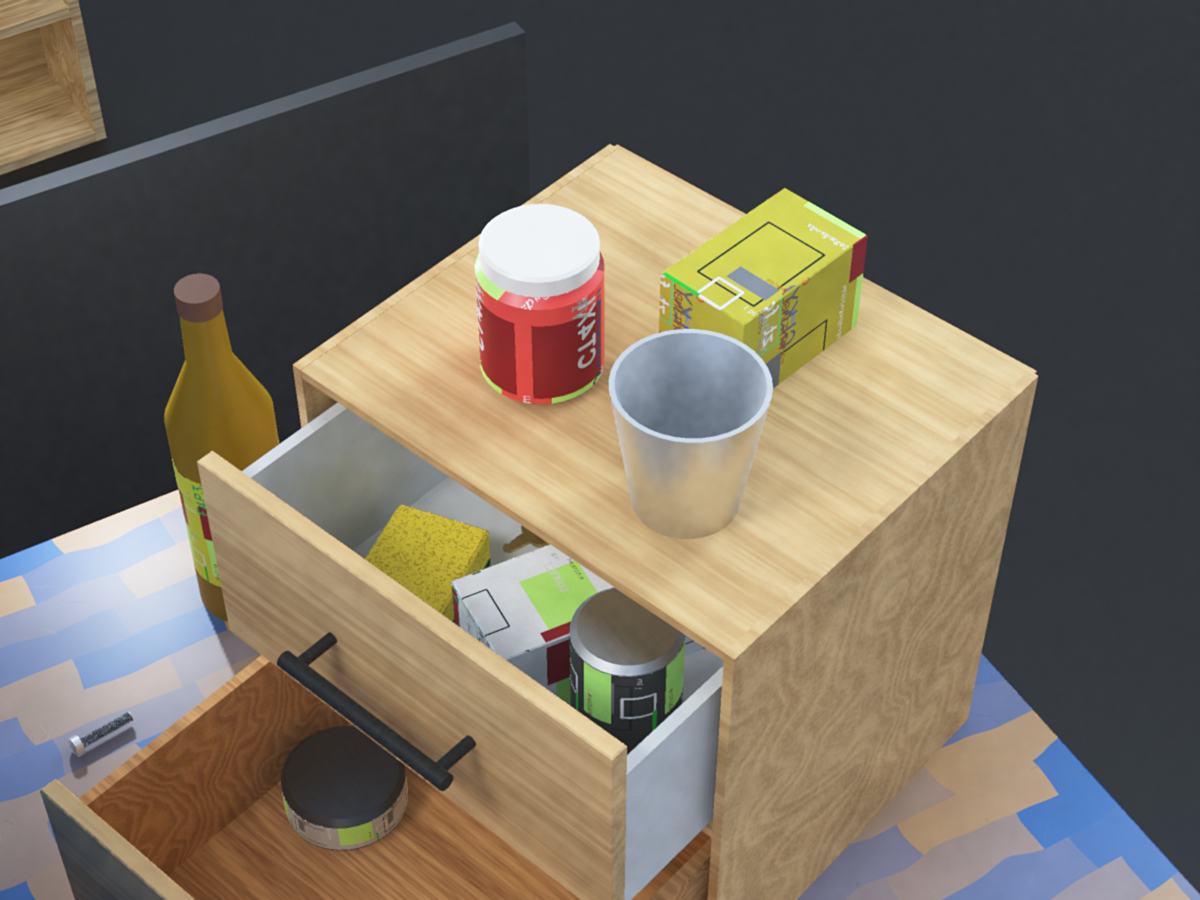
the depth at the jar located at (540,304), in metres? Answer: 1.20
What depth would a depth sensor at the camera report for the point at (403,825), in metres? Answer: 1.45
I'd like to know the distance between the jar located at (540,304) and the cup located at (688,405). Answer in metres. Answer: 0.10
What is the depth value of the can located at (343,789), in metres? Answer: 1.43
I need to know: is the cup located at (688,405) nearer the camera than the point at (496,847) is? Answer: Yes
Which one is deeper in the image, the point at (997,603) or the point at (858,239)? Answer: point at (997,603)
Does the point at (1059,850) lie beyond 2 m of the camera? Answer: No
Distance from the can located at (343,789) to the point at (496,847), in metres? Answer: 0.11
